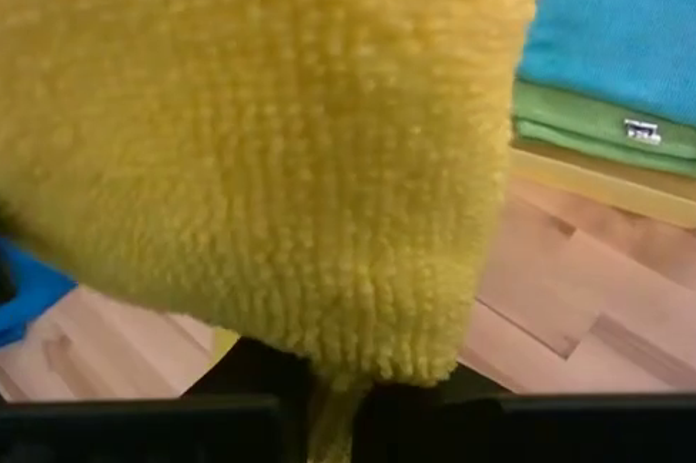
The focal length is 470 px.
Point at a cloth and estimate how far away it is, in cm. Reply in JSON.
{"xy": [566, 120], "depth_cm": 35.7}
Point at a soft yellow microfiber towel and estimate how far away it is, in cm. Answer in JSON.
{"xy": [218, 127], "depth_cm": 6.6}
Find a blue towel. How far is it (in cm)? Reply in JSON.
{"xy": [633, 37], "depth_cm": 33.9}
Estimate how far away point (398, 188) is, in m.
0.066
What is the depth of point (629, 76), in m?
0.337
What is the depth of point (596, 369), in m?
0.327
